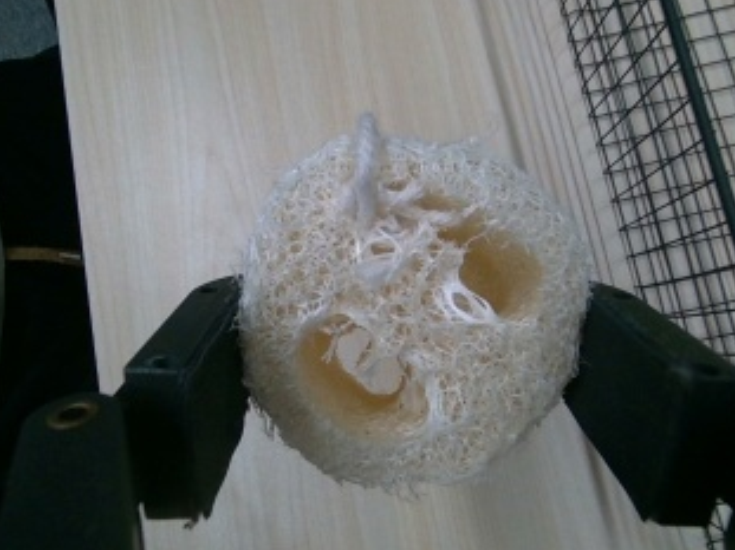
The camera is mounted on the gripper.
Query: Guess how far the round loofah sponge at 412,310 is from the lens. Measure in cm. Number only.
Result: 7.4
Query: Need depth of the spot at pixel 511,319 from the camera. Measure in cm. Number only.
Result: 7.7
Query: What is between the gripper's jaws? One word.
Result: Loofah
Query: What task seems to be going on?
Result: The gripper is holding a round loofah sponge above a wooden surface.
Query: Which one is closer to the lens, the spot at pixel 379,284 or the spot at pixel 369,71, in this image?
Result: spot at pixel 379,284
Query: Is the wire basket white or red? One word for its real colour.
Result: Black
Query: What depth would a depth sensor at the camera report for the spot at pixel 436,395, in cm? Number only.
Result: 7.5
